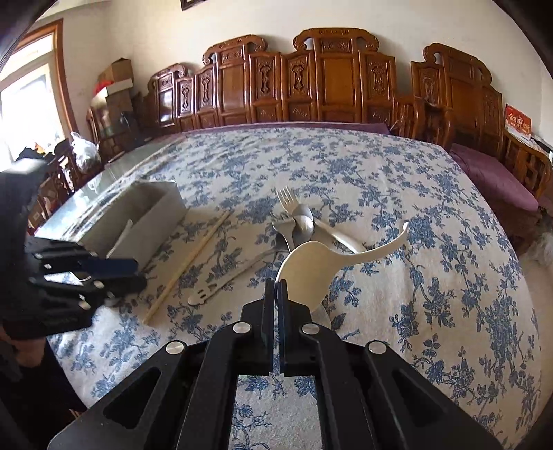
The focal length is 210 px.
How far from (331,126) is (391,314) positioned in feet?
3.515

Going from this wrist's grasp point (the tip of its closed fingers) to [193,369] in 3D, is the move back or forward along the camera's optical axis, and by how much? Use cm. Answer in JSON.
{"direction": "back", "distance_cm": 6.7}

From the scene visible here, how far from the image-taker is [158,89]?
4.542ft

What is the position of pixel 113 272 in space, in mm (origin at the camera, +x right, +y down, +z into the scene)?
(-147, 36, 151)

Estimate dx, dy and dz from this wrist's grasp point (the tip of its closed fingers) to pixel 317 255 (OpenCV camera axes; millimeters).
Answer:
(30, -20, 25)

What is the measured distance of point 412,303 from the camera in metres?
0.167

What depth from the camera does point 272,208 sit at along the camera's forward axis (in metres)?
0.306

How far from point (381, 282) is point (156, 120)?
83.63 inches

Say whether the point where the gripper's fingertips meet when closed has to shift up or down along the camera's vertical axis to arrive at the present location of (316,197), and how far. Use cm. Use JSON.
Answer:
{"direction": "up", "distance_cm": 9.1}

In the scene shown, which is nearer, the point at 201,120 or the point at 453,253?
the point at 453,253

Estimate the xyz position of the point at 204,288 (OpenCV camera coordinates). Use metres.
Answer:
(-0.075, 0.058, 0.212)

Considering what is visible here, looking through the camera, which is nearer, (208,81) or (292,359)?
(292,359)

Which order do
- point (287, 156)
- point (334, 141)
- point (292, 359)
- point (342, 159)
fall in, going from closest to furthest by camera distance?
point (292, 359) < point (342, 159) < point (287, 156) < point (334, 141)

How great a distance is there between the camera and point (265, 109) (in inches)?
47.79

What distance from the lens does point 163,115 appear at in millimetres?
1500

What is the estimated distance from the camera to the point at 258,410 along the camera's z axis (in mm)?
119

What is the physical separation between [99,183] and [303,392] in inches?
35.63

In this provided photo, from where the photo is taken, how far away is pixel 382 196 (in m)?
0.301

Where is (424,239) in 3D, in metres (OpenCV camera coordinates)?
(0.190, 0.007, 0.224)

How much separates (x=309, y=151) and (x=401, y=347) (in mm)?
434

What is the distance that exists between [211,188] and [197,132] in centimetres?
125.7

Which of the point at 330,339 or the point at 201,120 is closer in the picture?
the point at 330,339

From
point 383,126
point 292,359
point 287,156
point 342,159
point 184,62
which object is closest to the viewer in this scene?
point 292,359

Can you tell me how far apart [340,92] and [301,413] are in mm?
1353

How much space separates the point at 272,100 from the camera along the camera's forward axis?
3.843ft

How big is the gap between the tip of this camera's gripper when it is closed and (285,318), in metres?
0.042

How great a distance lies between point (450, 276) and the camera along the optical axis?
17.7 cm
